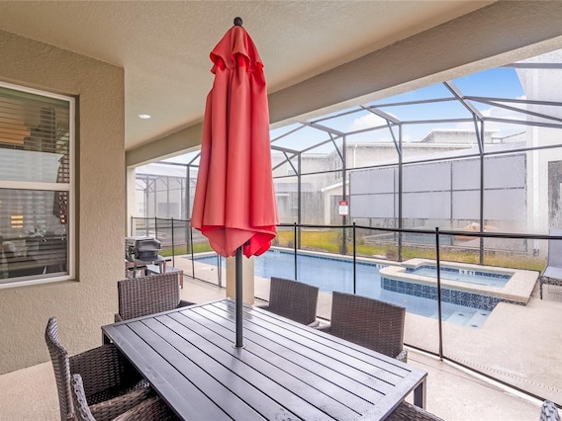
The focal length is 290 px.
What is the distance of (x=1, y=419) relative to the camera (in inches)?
77.2

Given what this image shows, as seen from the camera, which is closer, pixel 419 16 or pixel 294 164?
pixel 419 16

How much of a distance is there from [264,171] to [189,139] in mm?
4173

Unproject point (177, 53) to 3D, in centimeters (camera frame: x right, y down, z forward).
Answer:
(-101, -153, 283)

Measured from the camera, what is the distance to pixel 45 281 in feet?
9.00

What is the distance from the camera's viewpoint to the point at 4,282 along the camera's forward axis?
2556 mm

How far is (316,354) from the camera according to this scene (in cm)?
149

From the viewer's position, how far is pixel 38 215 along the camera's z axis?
8.99ft

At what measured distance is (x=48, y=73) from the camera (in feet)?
8.82

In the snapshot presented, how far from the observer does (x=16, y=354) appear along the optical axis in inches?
99.3

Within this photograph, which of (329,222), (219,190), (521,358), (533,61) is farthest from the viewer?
(329,222)

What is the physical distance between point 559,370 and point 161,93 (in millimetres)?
4932

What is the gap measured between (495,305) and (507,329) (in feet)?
1.59

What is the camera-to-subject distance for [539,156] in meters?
5.60

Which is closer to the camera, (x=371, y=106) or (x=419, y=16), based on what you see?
(x=419, y=16)

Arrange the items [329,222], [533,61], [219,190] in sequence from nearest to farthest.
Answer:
[219,190] < [533,61] < [329,222]

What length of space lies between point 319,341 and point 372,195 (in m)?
6.89

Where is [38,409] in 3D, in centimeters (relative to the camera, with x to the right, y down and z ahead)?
(-176, 145, 208)

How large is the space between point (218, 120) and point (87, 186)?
2208 mm

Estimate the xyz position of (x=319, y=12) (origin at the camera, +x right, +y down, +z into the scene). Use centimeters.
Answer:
(29, -151, 225)

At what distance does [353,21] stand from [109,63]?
98.1 inches

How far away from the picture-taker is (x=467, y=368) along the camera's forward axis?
269 centimetres

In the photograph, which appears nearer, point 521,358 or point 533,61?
point 521,358
